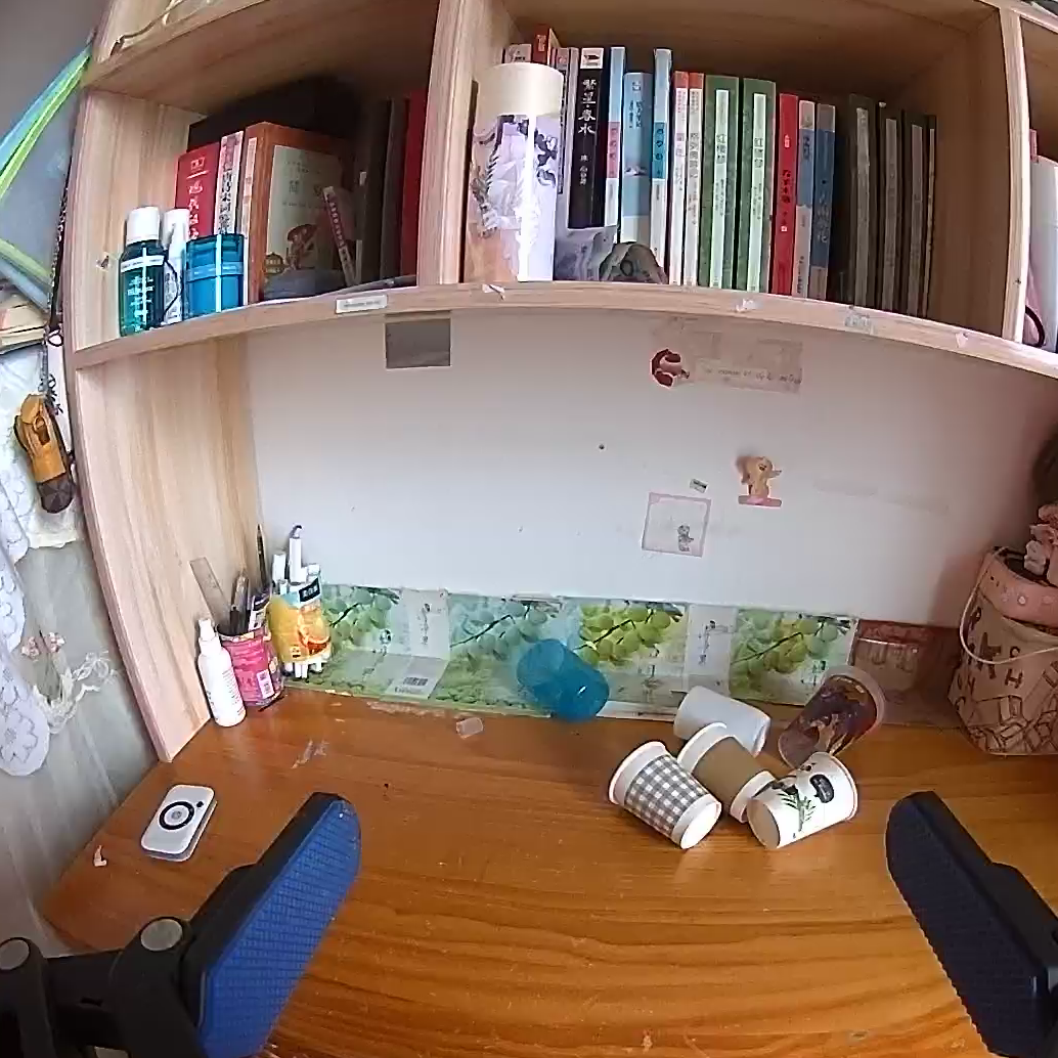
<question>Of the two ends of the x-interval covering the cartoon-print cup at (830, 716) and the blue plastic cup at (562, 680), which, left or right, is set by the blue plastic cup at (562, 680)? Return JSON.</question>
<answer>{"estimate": "left"}</answer>
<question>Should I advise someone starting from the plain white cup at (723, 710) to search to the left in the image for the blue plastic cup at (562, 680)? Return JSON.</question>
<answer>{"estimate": "yes"}</answer>
